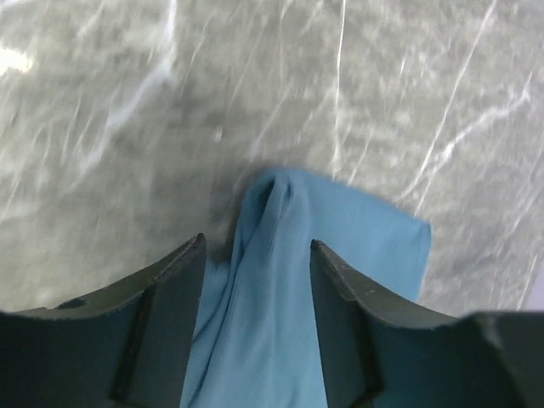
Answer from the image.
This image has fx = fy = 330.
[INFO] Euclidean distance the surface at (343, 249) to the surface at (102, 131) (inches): 7
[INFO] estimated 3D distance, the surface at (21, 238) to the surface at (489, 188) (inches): 17
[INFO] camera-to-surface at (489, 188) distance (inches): 15
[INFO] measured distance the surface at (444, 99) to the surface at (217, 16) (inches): 8
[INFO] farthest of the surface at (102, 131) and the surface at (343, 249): surface at (343, 249)
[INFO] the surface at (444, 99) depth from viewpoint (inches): 11
